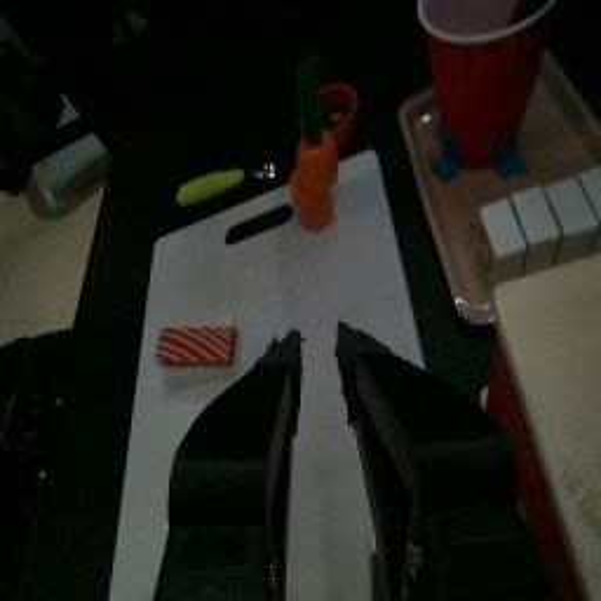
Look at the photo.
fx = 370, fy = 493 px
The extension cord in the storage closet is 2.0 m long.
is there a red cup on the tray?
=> Yes, there is
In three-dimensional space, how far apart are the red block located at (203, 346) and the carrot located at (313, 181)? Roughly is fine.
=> About 15 cm.
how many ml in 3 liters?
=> 3000 ml
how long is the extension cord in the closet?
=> The extension cord is 2.0 m long.
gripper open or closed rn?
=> Open, jaws apart
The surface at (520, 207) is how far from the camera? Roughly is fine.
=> About 27 cm.
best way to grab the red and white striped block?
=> Close the jaws gently across its narrow sides and lift straight up.
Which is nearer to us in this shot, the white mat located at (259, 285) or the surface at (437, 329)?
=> The surface at (437, 329).
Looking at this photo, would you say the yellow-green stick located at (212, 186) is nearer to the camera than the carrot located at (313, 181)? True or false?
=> False.
